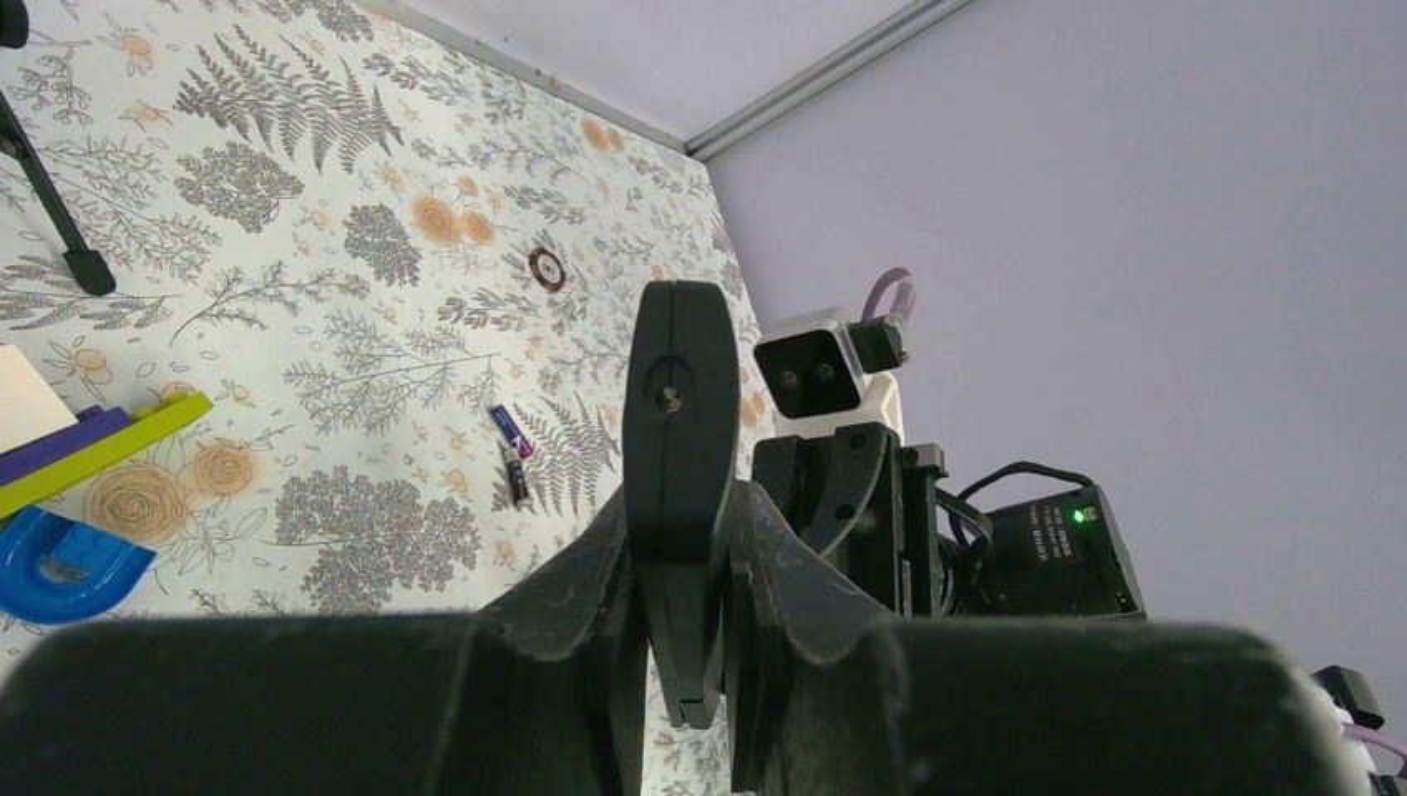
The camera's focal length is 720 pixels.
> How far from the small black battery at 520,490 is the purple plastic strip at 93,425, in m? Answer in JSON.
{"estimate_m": 0.256}
